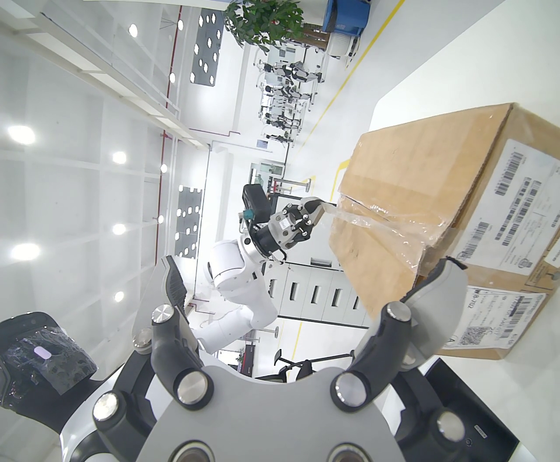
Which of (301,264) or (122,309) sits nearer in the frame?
(301,264)

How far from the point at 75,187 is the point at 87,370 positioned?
4744 millimetres

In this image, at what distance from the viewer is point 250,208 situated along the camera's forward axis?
35.5cm

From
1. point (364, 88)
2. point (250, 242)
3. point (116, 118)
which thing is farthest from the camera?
point (116, 118)

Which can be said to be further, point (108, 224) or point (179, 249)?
point (179, 249)

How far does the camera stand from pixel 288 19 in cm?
235.8

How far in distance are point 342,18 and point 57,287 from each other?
6018 mm

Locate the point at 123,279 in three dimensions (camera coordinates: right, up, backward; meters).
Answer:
(-3.647, -1.136, -4.848)

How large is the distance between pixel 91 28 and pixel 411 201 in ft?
18.227

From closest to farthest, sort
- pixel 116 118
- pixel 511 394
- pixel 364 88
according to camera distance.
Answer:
1. pixel 511 394
2. pixel 364 88
3. pixel 116 118

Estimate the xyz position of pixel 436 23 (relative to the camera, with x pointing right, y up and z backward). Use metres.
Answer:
(1.086, 1.456, -1.378)

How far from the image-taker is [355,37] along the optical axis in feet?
9.343

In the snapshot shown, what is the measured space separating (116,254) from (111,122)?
2787 mm

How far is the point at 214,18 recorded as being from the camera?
5.252 meters

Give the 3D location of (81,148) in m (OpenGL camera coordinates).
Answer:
(-3.627, 1.477, -3.674)

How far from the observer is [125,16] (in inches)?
144.32

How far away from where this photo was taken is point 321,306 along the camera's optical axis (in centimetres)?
112.7

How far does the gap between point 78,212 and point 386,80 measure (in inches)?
204.58

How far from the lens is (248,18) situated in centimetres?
237.9

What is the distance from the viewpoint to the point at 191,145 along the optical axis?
5.891 metres

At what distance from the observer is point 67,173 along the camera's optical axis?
138.08 inches

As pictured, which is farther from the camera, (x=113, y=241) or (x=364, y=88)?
(x=113, y=241)

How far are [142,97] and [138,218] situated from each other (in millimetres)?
2722
